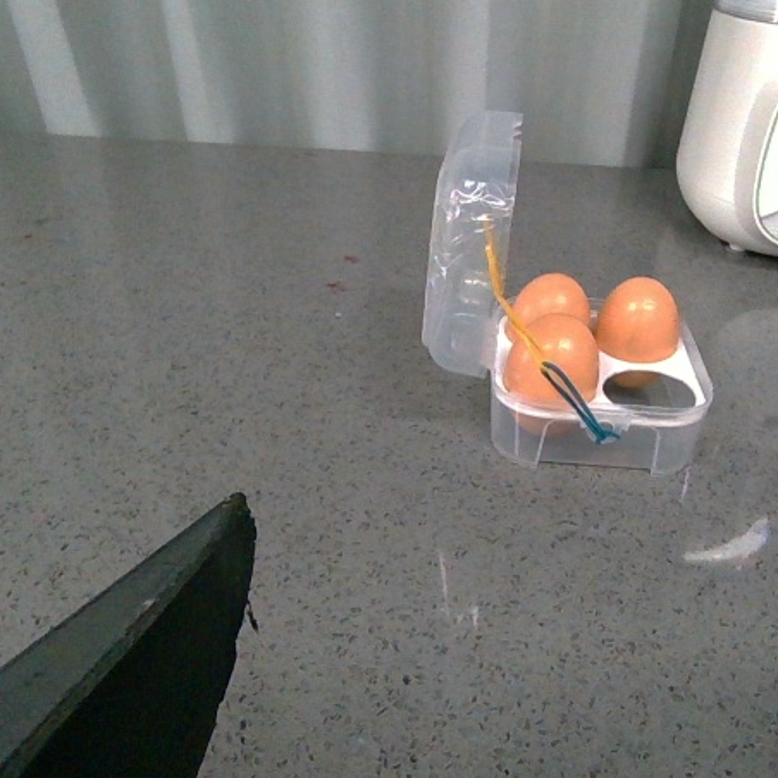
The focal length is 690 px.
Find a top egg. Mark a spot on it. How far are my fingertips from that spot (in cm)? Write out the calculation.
Where the fingertips would meet: pixel (532, 520), depth ≈ 10.2 cm
Top egg: pixel (639, 317), depth ≈ 33.2 cm
Ahead = object depth - fingertip depth = 33.2 - 10.2 = 23.0 cm
Right of the fingertips ≈ 7.2 cm
Down from the fingertips ≈ -5.0 cm
Total distance = sqrt(ahead^2 + right^2 + down^2) = sqrt(23.0^2 + 7.2^2 + (-5.0)^2) = 24.6 cm
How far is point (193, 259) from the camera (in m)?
0.493
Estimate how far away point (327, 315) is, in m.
0.430
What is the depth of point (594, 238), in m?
0.562
